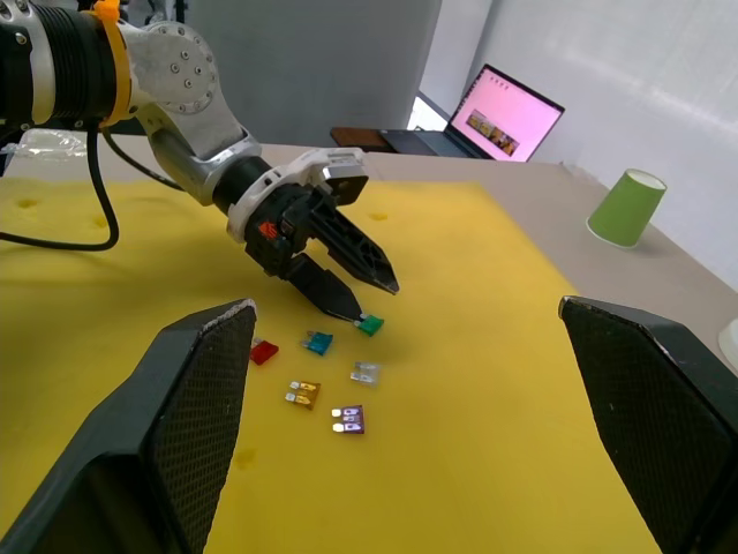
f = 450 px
The estimated depth of the surface at (377, 356) from the camera is 31.8 centimetres.
From the camera's viewpoint, the farther of the surface at (288, 298) and the surface at (278, 216) is the surface at (288, 298).
As the crow flies, the surface at (278, 216) to the surface at (451, 132) is 118.4 centimetres.
The real-world distance between the surface at (288, 298) and the surface at (277, 414) is approximately 9.8 centimetres.
The photo places the surface at (198, 414) at a depth of 7.1 centimetres.
Seen from the camera, the surface at (277, 414) lies at a depth of 26.8 centimetres.
